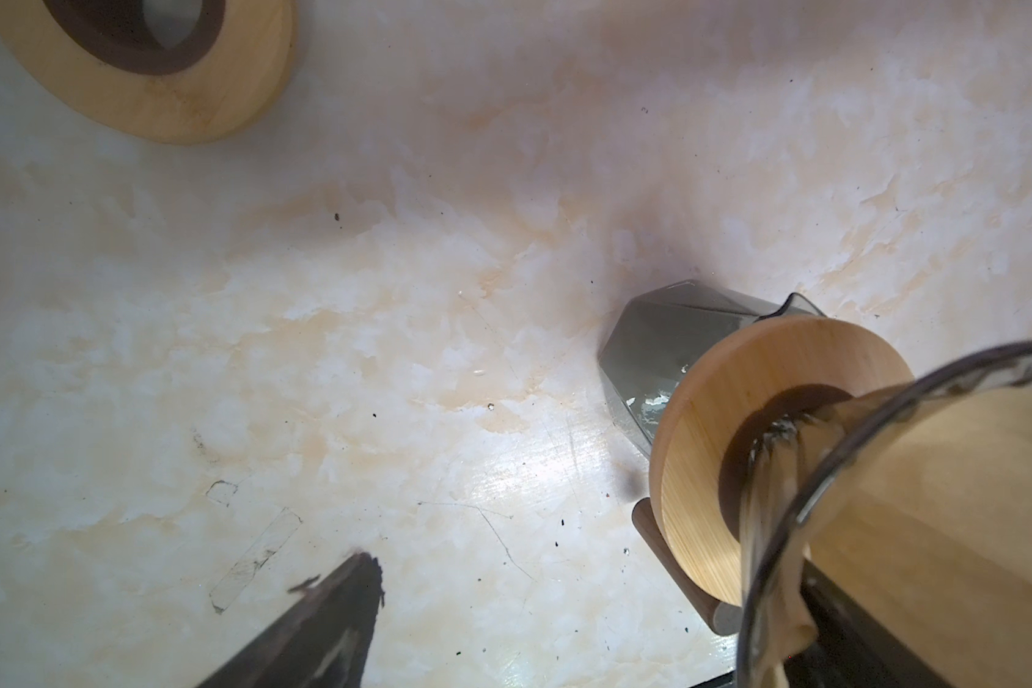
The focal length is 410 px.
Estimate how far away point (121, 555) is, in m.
0.211
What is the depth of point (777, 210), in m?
0.233
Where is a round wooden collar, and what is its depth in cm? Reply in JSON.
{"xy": [792, 363], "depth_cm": 13.1}
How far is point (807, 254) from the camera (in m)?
0.241
